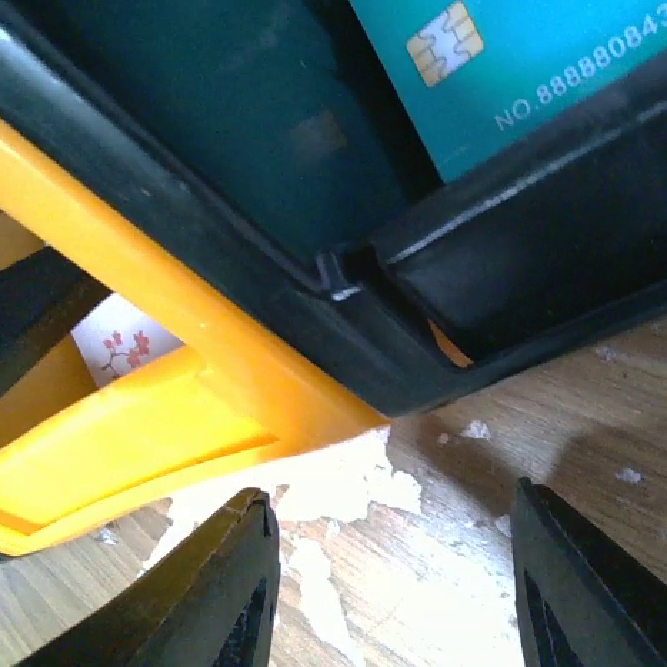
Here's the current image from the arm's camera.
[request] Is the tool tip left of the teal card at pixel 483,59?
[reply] yes
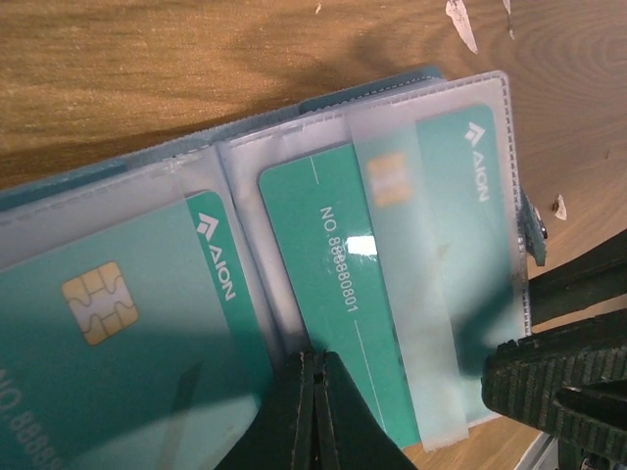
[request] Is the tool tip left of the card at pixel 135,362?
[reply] no
